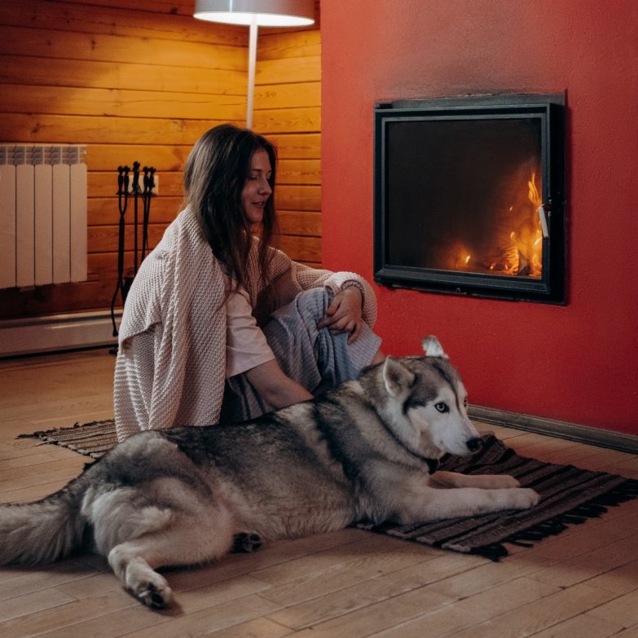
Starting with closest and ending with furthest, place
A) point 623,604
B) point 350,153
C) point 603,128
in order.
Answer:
point 623,604
point 603,128
point 350,153

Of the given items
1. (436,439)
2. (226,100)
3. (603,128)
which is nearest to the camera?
(436,439)

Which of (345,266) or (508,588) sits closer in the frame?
(508,588)

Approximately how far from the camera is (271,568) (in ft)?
7.29

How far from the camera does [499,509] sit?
2500mm

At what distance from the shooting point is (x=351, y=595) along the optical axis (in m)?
2.07

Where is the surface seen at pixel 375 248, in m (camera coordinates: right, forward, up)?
(0.21, 3.87, 0.26)

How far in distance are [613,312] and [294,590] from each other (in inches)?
62.0

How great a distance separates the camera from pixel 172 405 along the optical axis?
9.03 feet

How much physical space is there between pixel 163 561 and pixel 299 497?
0.39m

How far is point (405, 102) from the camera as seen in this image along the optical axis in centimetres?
371

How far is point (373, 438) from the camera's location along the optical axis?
8.02 feet

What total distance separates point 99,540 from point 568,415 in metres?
1.77

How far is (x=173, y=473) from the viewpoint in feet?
7.14

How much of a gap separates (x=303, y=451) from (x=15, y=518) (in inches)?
26.0

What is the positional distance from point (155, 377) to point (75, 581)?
74 centimetres

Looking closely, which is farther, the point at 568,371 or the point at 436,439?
the point at 568,371

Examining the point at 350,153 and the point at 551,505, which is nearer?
the point at 551,505

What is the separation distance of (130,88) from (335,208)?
1.54m

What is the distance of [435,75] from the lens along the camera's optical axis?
3623mm

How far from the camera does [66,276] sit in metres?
4.81

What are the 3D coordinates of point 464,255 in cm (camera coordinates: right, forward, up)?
(51, 364, 22)

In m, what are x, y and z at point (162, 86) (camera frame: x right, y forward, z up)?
(-0.78, 5.14, 1.15)
